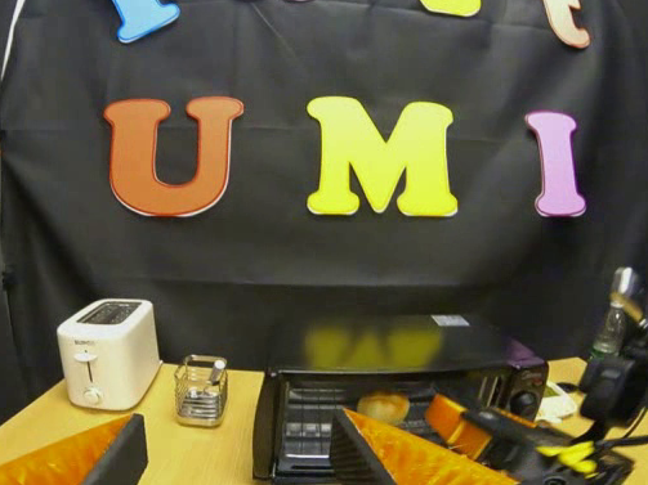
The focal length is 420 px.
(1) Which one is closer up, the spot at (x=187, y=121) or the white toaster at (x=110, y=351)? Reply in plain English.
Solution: Looks like the white toaster at (x=110, y=351).
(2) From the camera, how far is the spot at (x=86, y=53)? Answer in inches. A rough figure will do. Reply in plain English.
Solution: Estimated at 29 inches.
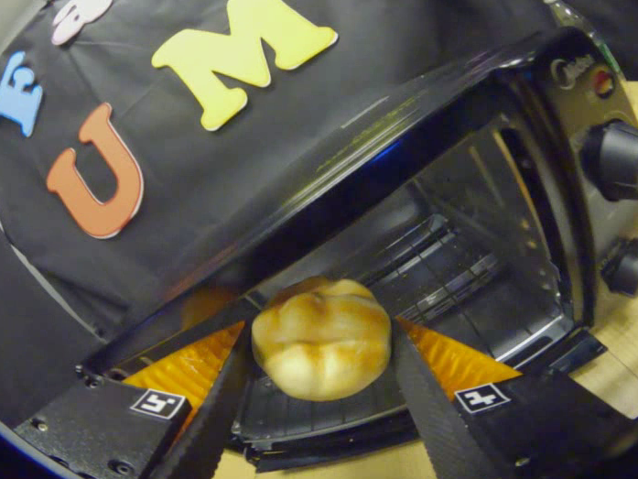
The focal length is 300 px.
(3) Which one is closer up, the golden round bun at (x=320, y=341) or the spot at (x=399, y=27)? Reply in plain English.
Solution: Looks like the golden round bun at (x=320, y=341).
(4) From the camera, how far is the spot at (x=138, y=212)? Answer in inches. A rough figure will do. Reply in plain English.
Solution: Estimated at 23 inches.
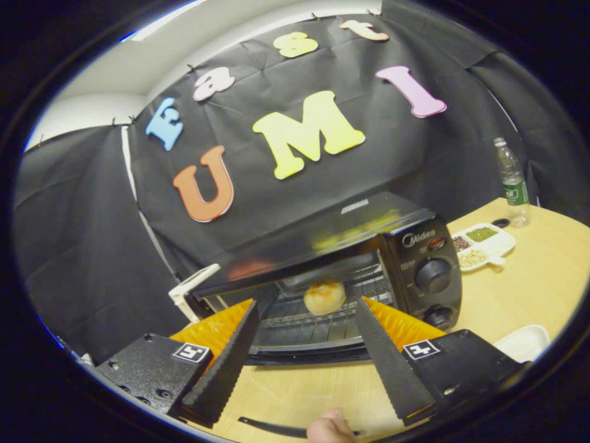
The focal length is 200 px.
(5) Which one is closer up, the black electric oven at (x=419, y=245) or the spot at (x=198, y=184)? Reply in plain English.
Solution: Looks like the black electric oven at (x=419, y=245).
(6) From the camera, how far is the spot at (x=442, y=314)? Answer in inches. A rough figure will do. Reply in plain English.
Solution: Estimated at 6 inches.
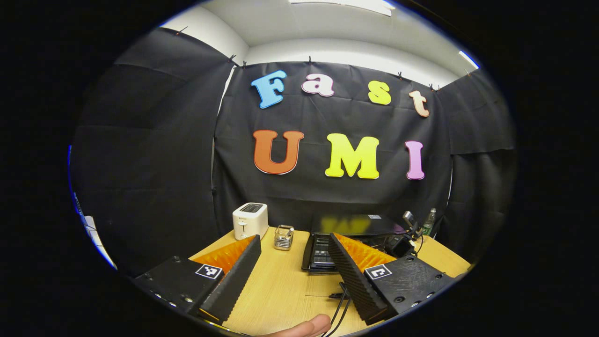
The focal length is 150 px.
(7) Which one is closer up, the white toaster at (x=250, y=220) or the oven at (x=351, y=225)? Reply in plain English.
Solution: Looks like the oven.
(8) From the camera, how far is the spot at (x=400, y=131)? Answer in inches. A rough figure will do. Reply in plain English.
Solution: Estimated at 31 inches.
